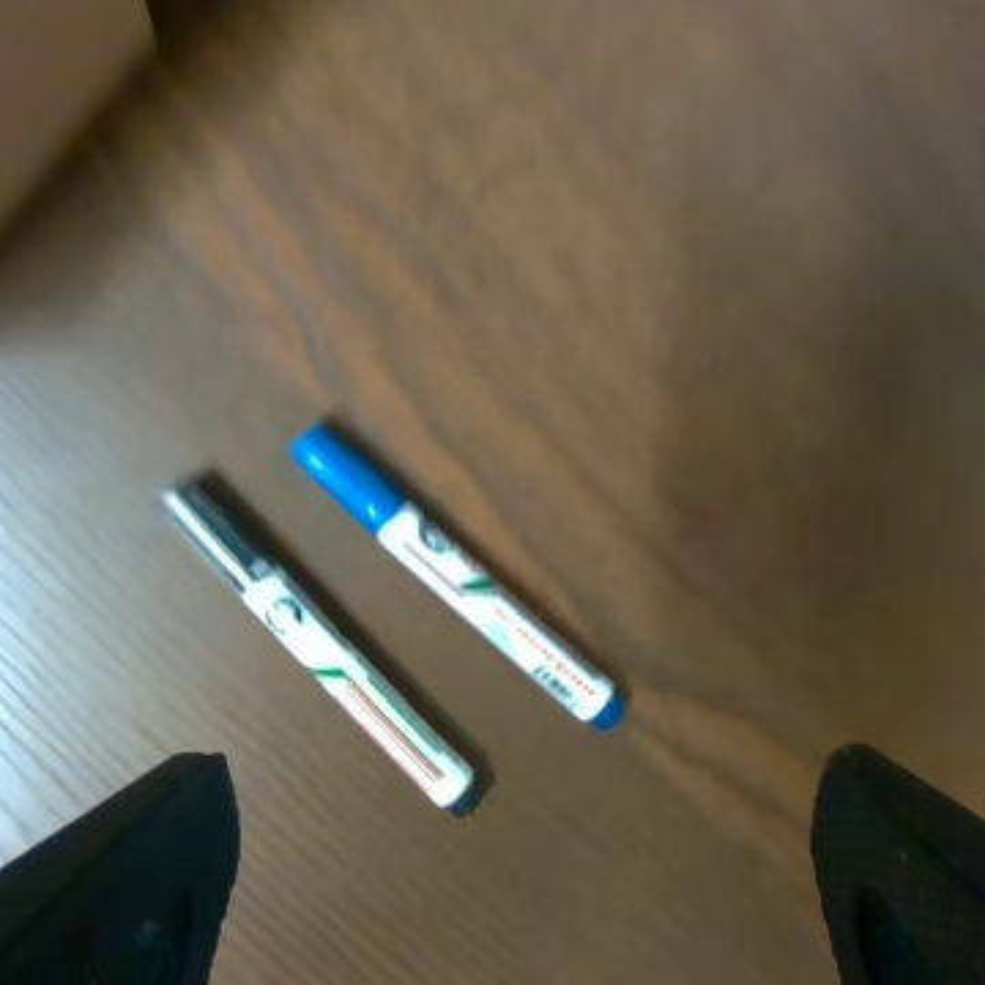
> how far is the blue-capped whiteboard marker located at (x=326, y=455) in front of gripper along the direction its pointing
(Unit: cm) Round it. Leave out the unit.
18
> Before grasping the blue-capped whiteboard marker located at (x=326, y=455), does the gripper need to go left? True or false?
True.
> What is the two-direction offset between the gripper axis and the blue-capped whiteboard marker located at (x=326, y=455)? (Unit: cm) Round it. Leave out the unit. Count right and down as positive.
-6, 3
